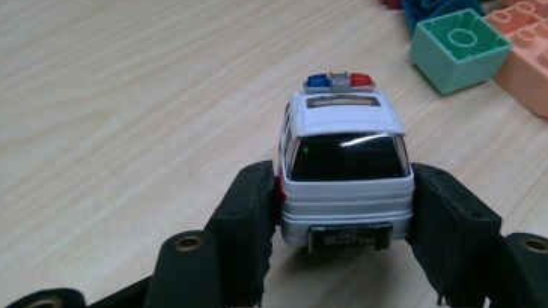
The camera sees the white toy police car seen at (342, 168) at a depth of 82 mm.
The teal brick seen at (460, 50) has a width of 42 mm.
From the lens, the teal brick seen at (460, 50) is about 150 mm away.
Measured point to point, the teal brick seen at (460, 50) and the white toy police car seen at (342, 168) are 107 mm apart.
